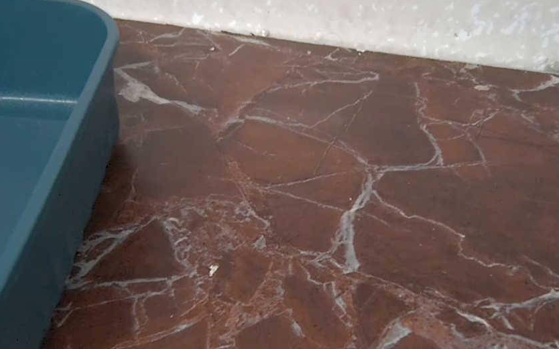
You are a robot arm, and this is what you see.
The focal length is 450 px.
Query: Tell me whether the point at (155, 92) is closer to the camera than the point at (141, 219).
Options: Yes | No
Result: No
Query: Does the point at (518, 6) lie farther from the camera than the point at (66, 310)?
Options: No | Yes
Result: Yes
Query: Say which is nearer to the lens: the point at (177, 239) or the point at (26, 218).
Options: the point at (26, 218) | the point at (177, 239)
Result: the point at (26, 218)
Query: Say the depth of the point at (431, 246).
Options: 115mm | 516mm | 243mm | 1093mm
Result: 243mm
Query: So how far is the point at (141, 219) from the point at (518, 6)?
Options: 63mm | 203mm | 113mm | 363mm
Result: 363mm
